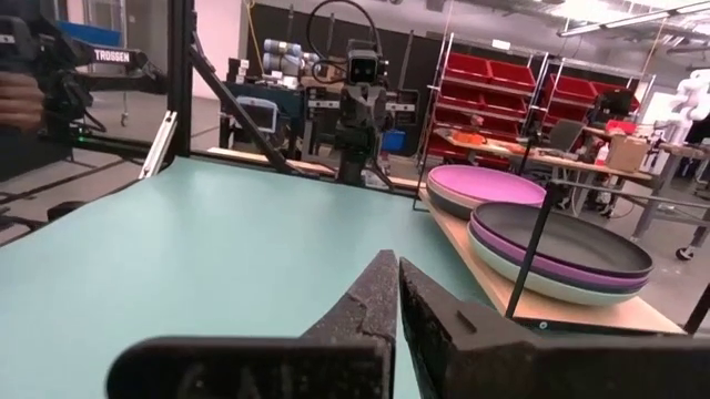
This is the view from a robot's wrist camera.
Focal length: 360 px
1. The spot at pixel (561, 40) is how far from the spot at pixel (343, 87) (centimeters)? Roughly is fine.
462
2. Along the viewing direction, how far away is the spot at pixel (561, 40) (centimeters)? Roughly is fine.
413
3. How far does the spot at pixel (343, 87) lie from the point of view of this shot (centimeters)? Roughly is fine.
57
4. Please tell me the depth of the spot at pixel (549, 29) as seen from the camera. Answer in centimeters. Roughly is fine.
410
